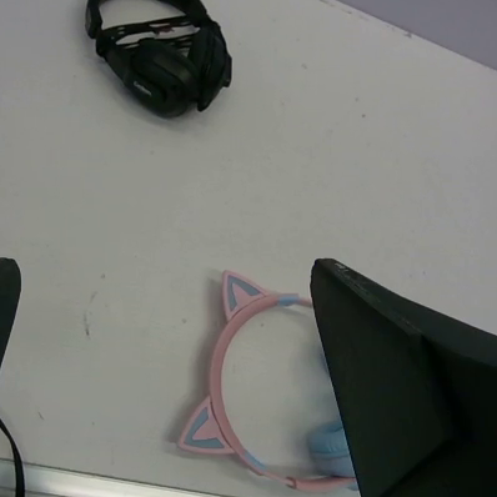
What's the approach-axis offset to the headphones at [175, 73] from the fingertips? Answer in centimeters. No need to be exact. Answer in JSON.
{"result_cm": 35}
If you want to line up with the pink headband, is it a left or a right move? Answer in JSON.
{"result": "right"}
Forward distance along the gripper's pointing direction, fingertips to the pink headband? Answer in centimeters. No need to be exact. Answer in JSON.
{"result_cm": 4}
